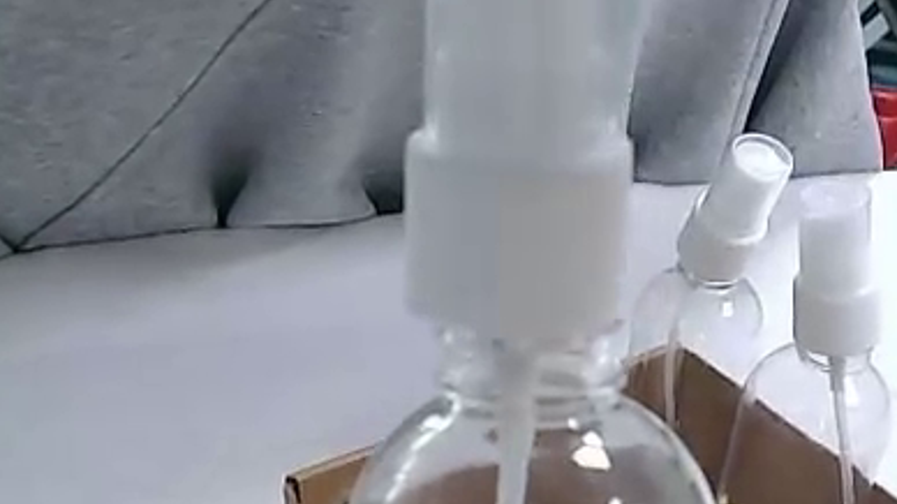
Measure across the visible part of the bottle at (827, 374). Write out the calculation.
True size ≈ 3.3 cm
Edges: (768, 356), (887, 392)
Size in the image = sqrt((887 - 768)^2 + (392 - 356)^2) = 124 px
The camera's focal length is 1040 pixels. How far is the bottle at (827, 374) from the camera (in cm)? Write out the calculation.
Depth = focal length * true size / size in the image = 1040 * 3.3 / 124 = 27.7 cm
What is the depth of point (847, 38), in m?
0.515
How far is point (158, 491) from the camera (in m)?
0.377
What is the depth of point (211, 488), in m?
0.379
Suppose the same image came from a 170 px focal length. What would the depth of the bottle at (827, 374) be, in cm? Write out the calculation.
Depth = focal length * true size / size in the image = 170 * 3.3 / 124 = 4.5 cm
